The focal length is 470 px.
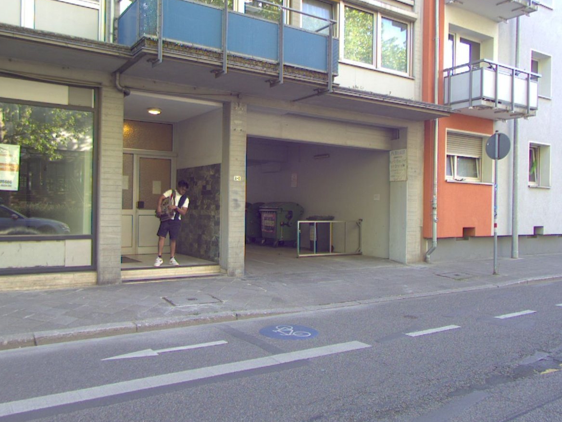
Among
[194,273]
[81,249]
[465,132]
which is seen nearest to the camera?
[81,249]

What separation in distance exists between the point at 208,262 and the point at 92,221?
2.57 metres

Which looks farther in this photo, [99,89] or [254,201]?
[254,201]

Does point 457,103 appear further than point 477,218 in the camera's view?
No

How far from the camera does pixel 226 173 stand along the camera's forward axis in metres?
9.34

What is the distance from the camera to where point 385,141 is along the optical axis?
1293cm

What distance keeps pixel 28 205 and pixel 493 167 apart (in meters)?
14.3

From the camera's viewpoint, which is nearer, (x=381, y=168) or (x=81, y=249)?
(x=81, y=249)

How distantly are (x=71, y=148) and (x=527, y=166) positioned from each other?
14.2 metres

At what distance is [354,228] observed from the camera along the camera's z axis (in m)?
14.1

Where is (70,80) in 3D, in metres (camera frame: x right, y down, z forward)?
(-3.48, -2.08, 7.47)

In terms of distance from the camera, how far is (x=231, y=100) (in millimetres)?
9400

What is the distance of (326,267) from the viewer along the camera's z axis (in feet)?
35.5

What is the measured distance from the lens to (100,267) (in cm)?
789

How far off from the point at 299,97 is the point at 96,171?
15.2ft

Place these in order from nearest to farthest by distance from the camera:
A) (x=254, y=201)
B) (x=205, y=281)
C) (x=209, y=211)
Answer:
(x=205, y=281)
(x=209, y=211)
(x=254, y=201)

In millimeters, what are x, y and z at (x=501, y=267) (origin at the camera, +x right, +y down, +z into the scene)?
(5194, 1297, 12019)

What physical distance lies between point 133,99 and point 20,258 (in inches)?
143

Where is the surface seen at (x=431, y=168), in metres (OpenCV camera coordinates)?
(3.81, -1.05, 12.66)

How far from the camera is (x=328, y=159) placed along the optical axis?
15.0 m

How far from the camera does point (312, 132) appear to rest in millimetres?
11370

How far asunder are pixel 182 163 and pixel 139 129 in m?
1.30

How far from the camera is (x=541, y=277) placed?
36.9ft
